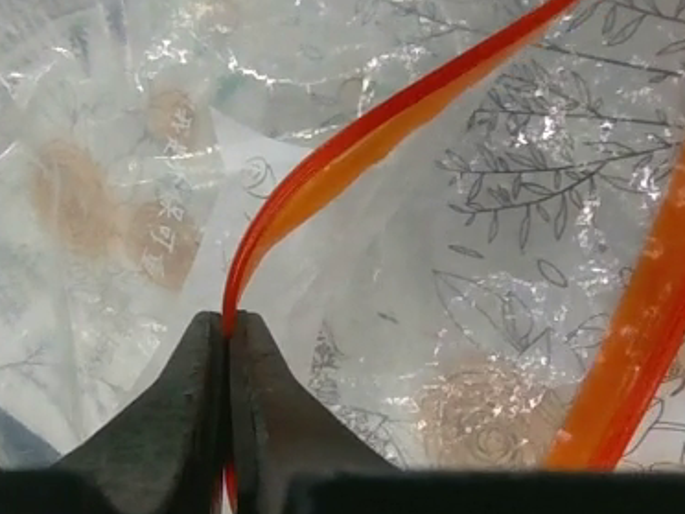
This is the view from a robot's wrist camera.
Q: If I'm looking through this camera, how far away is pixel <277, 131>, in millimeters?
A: 195
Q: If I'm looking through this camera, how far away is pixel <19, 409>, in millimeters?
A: 309
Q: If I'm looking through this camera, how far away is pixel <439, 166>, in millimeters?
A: 177
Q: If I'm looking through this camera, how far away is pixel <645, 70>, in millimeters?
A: 150
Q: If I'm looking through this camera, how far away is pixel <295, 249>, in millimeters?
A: 206
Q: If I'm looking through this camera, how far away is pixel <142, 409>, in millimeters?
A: 94
